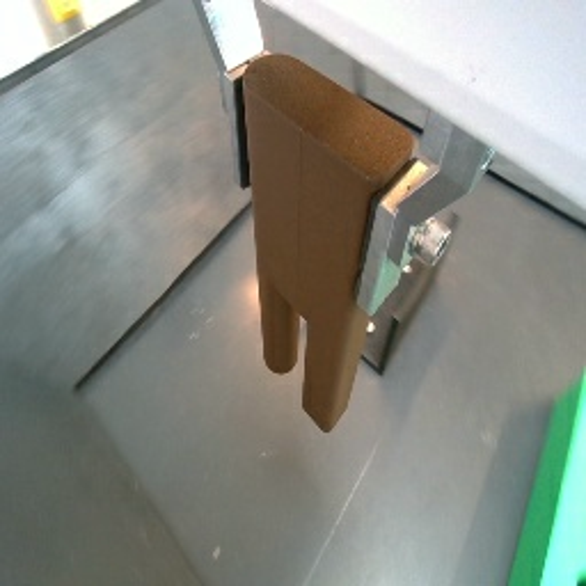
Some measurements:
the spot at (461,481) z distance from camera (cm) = 30.9
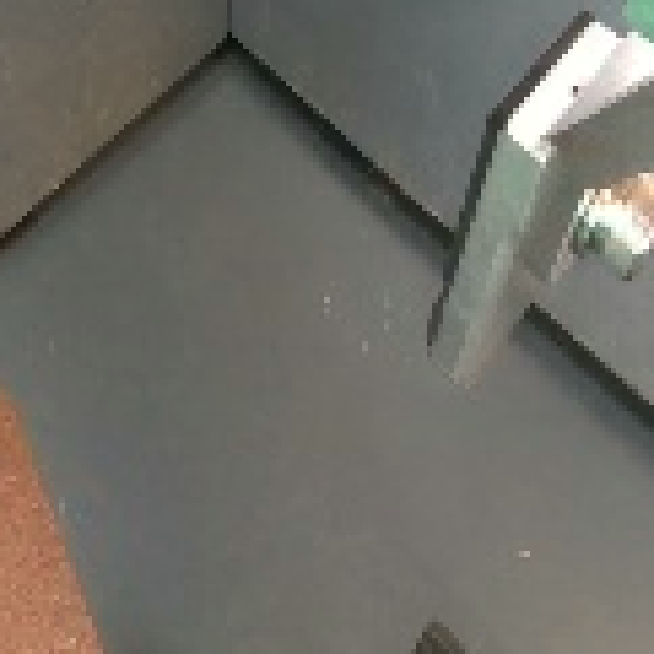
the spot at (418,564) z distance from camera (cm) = 30.6
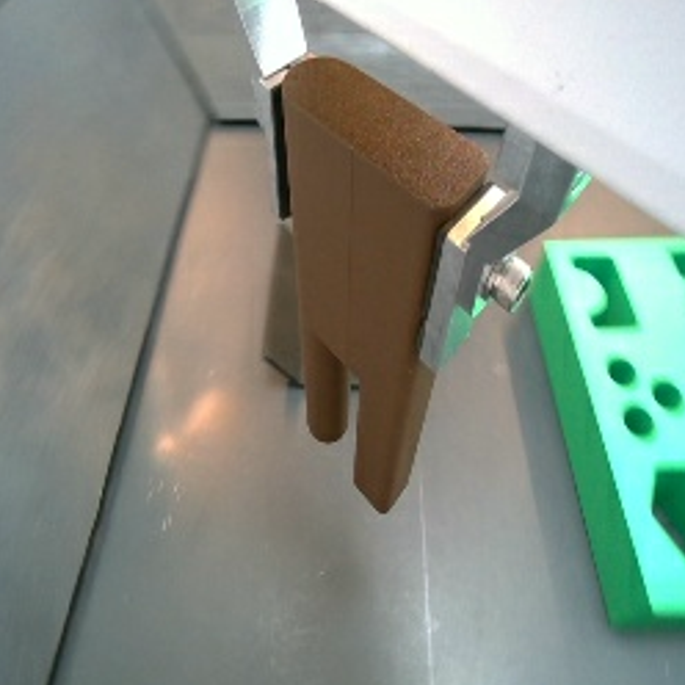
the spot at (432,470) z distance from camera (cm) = 34.6
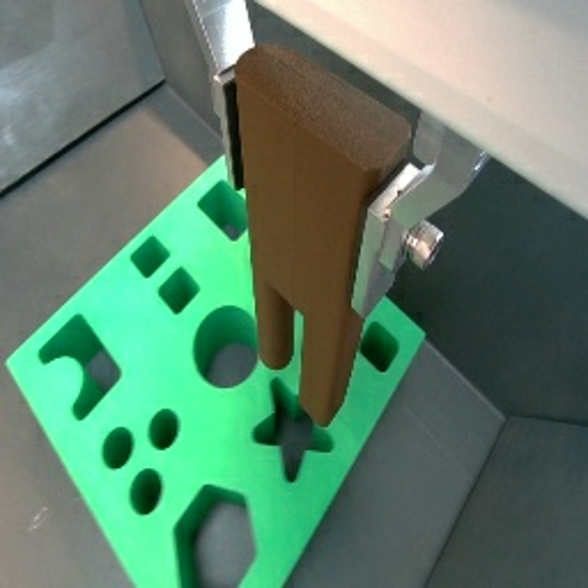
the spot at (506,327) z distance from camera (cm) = 27.9
